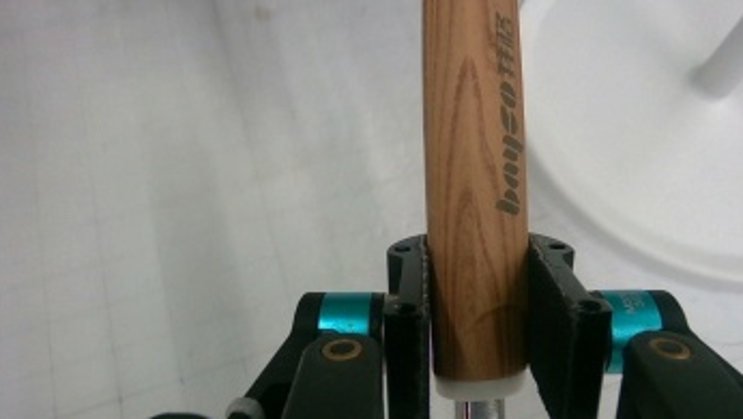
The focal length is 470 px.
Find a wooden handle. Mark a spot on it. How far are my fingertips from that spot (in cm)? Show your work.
Where the fingertips would meet: pixel (463, 284), depth: about 11.2 cm
Wooden handle: pixel (473, 69), depth: about 9.0 cm
Ahead = object depth - fingertip depth = 9.0 - 11.2 = -2.2 cm
Right of the fingertips: about 0.0 cm
Down from the fingertips: about -4.3 cm
Total distance = sqrt(ahead^2 + right^2 + down^2) = sqrt((-2.2)^2 + 0.0^2 + (-4.3)^2) = 4.8 cm
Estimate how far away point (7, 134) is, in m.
0.214
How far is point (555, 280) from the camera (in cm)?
8.1
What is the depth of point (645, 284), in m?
0.205
